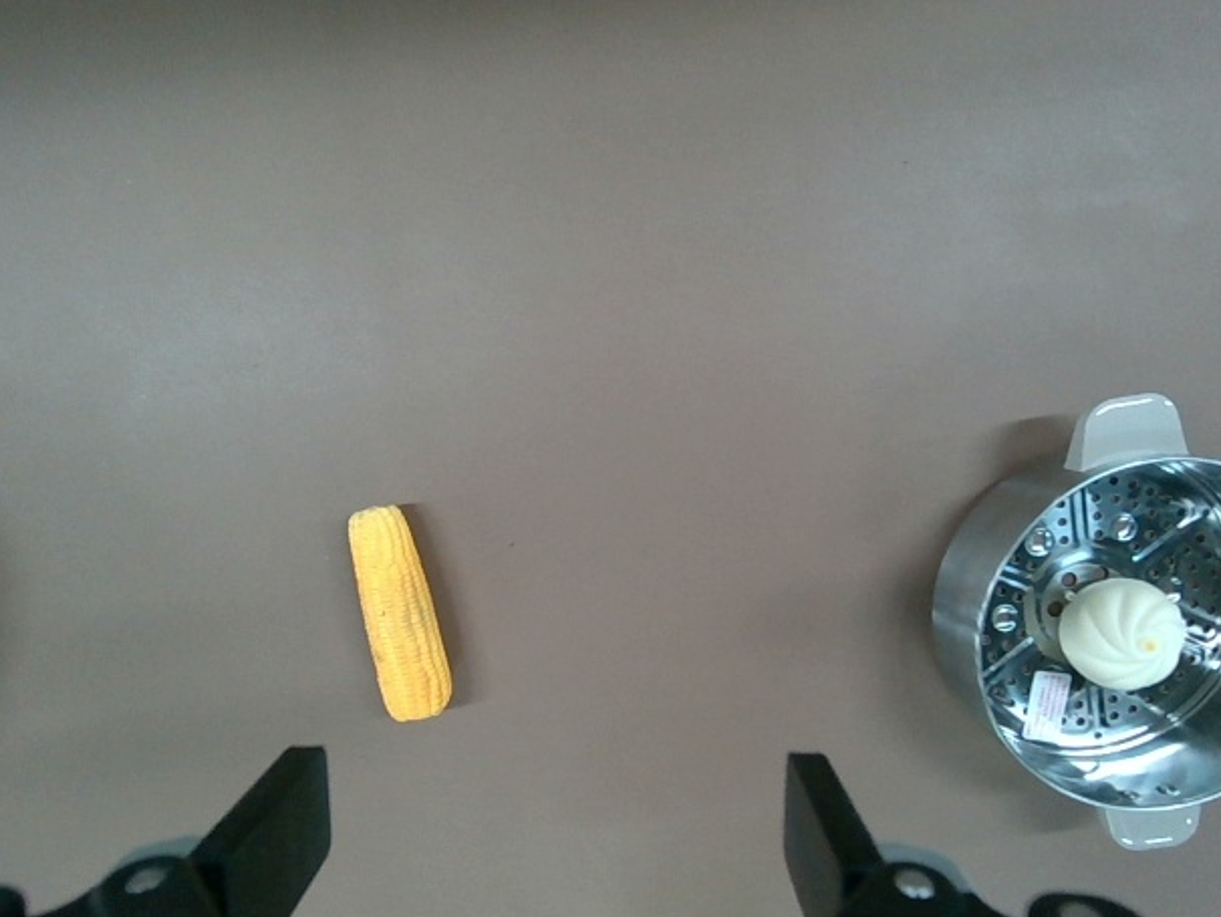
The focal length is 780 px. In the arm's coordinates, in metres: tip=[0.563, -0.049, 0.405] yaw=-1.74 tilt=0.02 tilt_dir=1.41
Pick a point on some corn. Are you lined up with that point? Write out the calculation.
Corn: pixel (405, 645)
Going straight down, the gripper lands at: (607, 503)
Gap right in the image ≈ -0.140 m
Gap up in the image ≈ -0.092 m
Image right, in the arm's axes = (cos(yaw), sin(yaw)) = (cos(-1.74), sin(-1.74)) = (-0.168, -0.986)
Image up, in the arm's axes = (-sin(yaw), cos(yaw)) = (0.986, -0.168)
Move = gap right · image right + gap up · image up = -0.140 · (-0.168, -0.986) + (-0.092) · (0.986, -0.168) = (-0.067, 0.153) m
Target = tip + move = (0.563, -0.049) + (-0.067, 0.153) = (0.496, 0.104) m
Length of the move = √((-0.067)² + 0.153²) = 0.167 m
Lined up (within 0.02 m)? 0.167 ≥ 0.02, so no
